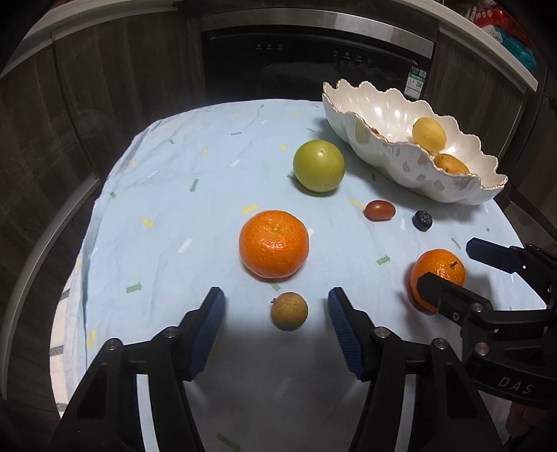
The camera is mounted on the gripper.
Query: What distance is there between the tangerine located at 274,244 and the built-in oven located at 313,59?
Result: 51.0 cm.
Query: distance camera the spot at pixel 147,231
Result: 16.0 cm.
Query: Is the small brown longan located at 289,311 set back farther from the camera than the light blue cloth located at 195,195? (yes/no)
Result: No.
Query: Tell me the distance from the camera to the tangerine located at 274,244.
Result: 12.4 cm.
